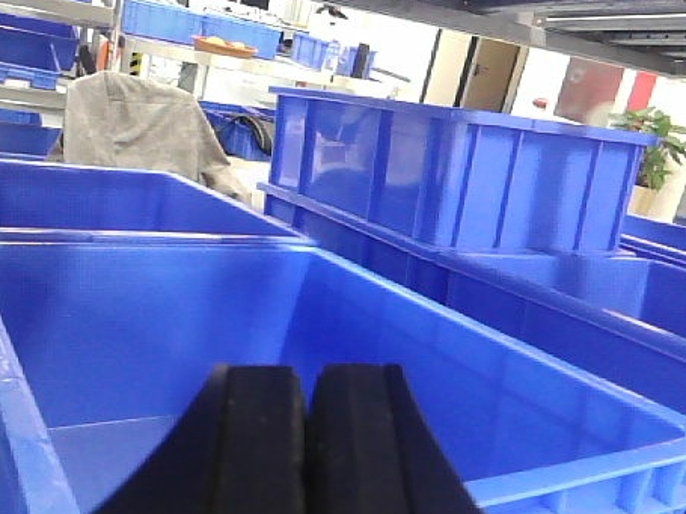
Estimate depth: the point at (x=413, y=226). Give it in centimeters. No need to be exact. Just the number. 88
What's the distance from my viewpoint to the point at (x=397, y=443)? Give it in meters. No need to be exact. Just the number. 0.10
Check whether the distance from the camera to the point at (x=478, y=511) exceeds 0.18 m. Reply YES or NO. NO
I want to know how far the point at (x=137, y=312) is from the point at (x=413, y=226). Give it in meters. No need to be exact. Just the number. 0.36
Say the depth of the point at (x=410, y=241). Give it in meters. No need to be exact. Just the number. 0.86
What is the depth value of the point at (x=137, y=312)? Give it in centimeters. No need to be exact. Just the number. 65
